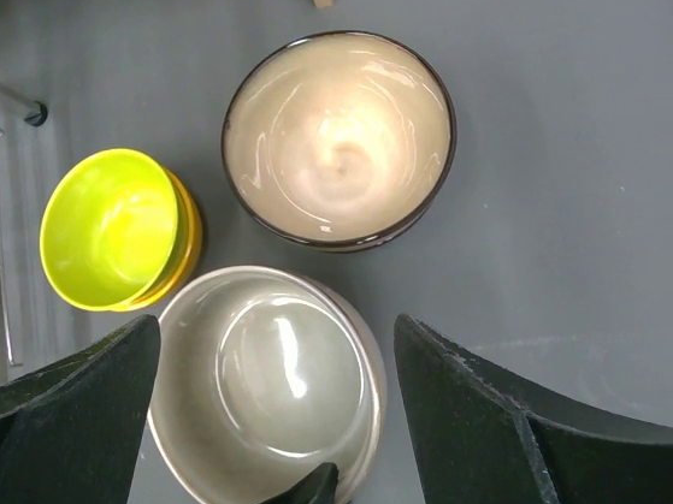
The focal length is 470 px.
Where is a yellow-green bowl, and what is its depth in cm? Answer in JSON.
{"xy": [110, 223], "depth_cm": 37.3}
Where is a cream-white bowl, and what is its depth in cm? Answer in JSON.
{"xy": [270, 389], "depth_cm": 31.1}
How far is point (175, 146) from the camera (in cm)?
40.4
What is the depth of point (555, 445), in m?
0.062
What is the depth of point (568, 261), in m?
0.315
